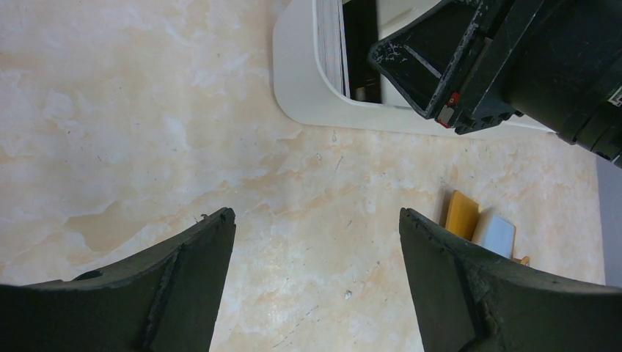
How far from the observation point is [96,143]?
0.654 feet

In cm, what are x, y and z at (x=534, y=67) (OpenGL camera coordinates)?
(9.5, 4.8, -13.7)

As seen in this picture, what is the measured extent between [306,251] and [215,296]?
15.4 cm

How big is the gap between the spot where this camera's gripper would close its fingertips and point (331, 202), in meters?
0.138

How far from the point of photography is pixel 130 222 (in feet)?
0.677

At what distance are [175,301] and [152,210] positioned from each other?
14.4 centimetres

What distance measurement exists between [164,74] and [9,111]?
0.288 feet

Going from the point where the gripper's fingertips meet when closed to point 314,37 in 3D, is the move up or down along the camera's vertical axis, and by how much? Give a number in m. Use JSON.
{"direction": "up", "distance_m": 0.103}

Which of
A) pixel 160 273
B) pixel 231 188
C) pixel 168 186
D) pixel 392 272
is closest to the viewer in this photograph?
pixel 160 273

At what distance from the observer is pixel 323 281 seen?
0.278 m

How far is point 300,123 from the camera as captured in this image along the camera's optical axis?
0.275 meters

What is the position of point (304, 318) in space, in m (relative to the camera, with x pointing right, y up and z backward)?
(-0.010, -0.121, -0.267)

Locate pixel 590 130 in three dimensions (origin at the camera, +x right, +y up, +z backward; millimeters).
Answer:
(113, 19, -129)

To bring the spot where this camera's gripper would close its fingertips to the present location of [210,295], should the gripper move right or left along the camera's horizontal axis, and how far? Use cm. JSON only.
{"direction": "left", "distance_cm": 3.9}

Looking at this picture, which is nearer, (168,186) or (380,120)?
(168,186)

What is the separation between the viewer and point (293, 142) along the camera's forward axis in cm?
27.1

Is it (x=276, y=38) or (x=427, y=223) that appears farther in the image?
(x=276, y=38)

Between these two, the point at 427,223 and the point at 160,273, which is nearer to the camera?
the point at 160,273

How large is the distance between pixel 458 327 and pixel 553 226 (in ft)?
1.749

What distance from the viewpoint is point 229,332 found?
23.5cm

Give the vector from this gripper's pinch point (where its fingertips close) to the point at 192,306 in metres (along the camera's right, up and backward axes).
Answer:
(-0.040, -0.022, 0.049)

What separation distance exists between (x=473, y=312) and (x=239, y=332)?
205 mm

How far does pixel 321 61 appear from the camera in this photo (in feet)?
0.729

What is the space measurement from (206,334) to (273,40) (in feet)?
0.727

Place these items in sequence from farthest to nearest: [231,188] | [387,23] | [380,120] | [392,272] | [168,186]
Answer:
[392,272], [387,23], [380,120], [231,188], [168,186]

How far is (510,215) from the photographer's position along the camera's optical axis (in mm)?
436

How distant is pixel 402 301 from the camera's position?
325 mm
